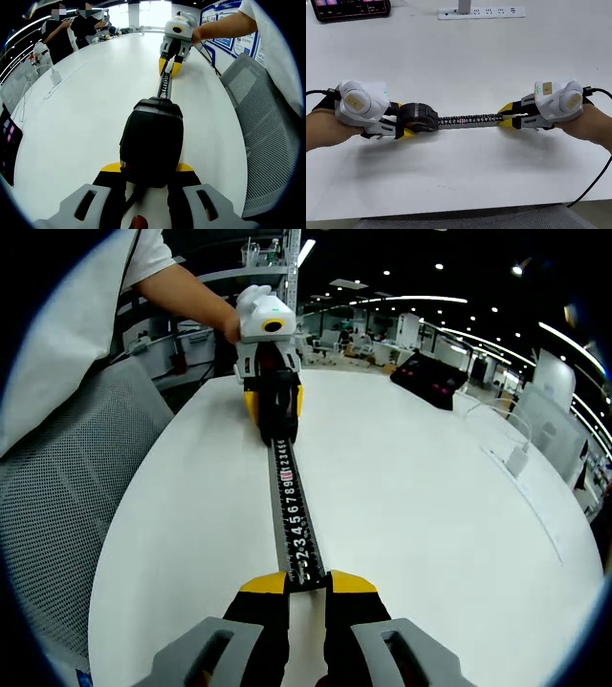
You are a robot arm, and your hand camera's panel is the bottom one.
(1) Which one is more distant from the lens: the case at (x=276, y=404) or the blade at (x=291, y=514)?
Solution: case
(2) Please identify which of pixel (x=389, y=367) and pixel (x=351, y=349) is nearest the camera.
Solution: pixel (x=389, y=367)
(3) Tell me the distance from the viewpoint to pixel (x=280, y=306). Report lengths in centimeters. Leave out the unit.
Solution: 20.7
(4) Is the camera closer to pixel (x=326, y=325) than to pixel (x=192, y=462)?
Solution: nope
(5) Compute the norm of the vector from the case at (x=276, y=404) to the blade at (x=291, y=514). Report lengths in centimeters. Leave out the unit.
Solution: 13.0
(6) What distance separates pixel (x=429, y=344) from the camera? Report lengths in centimeters. Leave out the unit.
Solution: 393.9
